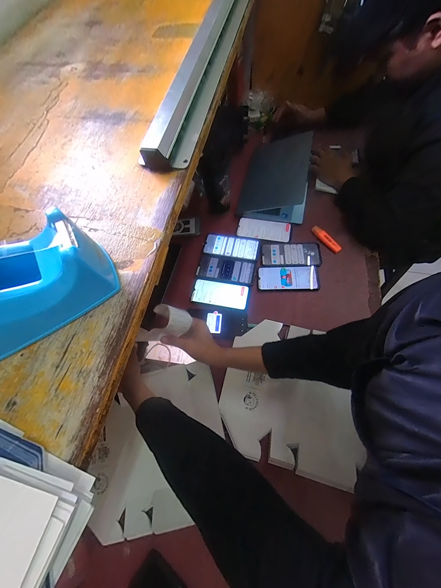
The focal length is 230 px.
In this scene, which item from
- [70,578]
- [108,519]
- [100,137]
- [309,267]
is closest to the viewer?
[100,137]

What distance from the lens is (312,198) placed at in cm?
74.5

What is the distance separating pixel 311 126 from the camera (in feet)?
2.893

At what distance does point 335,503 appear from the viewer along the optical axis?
15.74 inches

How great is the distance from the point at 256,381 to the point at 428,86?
31.86 inches

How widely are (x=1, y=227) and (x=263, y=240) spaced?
59.7 centimetres

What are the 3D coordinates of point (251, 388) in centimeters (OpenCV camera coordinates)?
(7.2, 21.8, 52.4)

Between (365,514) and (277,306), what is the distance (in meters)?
0.456

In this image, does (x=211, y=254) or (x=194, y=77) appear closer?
(x=194, y=77)

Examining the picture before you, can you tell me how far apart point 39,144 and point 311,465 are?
67.9cm

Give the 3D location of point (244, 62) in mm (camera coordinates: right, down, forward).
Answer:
(82, -803, 791)

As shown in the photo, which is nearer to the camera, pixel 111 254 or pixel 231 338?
pixel 111 254

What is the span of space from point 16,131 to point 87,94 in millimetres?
105

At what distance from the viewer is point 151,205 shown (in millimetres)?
222

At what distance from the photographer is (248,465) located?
0.997ft

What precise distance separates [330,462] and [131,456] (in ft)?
1.392

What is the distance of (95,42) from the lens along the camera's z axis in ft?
1.216

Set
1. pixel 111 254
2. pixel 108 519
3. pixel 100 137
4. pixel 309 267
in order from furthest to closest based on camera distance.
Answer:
1. pixel 309 267
2. pixel 108 519
3. pixel 100 137
4. pixel 111 254

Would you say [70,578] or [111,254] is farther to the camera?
[70,578]

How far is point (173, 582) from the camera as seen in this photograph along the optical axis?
1.371 ft

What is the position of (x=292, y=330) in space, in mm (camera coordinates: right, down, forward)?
(174, 88, 549)

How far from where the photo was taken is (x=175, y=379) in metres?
0.538

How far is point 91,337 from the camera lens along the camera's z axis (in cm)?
17.4
